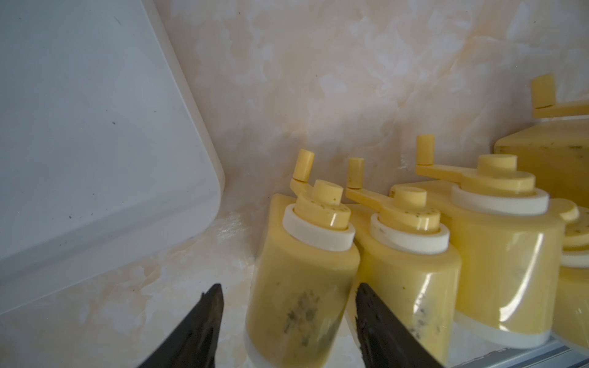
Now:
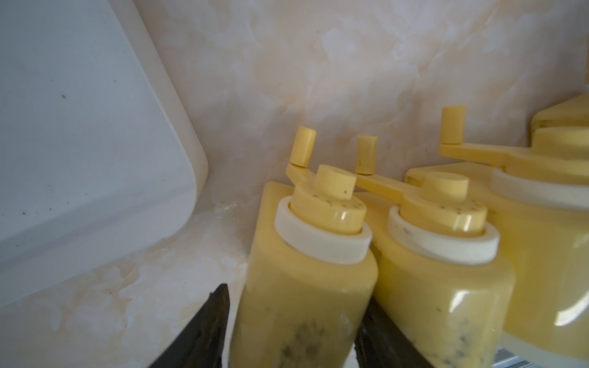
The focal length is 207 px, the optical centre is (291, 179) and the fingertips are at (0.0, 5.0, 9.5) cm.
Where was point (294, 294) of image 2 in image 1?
[297, 271]
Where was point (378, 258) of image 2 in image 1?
[360, 251]
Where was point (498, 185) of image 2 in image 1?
[455, 197]
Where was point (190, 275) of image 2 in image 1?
[204, 275]
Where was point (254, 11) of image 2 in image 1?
[266, 58]
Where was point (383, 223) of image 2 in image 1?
[366, 227]
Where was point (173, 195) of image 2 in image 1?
[195, 204]
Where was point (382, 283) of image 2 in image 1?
[365, 270]
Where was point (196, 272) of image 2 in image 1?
[209, 272]
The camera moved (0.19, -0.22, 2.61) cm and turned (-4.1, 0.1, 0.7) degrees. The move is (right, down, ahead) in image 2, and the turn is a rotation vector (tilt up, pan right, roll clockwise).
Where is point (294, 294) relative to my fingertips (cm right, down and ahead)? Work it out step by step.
Match in image 1: (297, 271)
Lens distortion: small
Without the rotation = (297, 271) rotated by (4.1, -0.1, -0.7) degrees = (297, 254)
Shift in y = 254 - 294 = -40 px
Pixels from centre = 254 - 179 = 75 px
Depth = (focal length * move down - pixels from centre * move ahead) / shift = (207 * (-0.22) - 75 * 2.61) / (-40) = (-45.54 - 195.75) / (-40) = -241.29 / (-40) = 6.0 cm
Right of the camera ~ 0.1 cm
Down from the camera ~ 3.2 cm
From the fingertips = (right, down, depth) - fingertips = (0.1, 3.2, 6.0) - (0.0, 5.0, 9.5) = (0.1, -1.8, -3.5) cm
Between the fingers? no
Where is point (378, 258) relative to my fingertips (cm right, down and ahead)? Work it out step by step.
Match in image 1: (360, 251)
Lens distortion: small
Without the rotation = (360, 251) rotated by (4.1, -0.1, -0.7) degrees = (359, 234)
Shift in y = 234 - 258 = -24 px
Pixels from centre = 234 - 179 = 55 px
Depth = (focal length * move down - pixels from centre * move ahead) / shift = (207 * (-0.22) - 55 * 2.61) / (-24) = (-45.54 - 143.55) / (-24) = -189.09 / (-24) = 7.9 cm
Right of the camera ~ 3.3 cm
Down from the camera ~ 2.8 cm
From the fingertips = (right, down, depth) - fingertips = (3.3, 2.8, 7.9) - (0.0, 5.0, 9.5) = (3.3, -2.2, -1.6) cm
Between the fingers? no
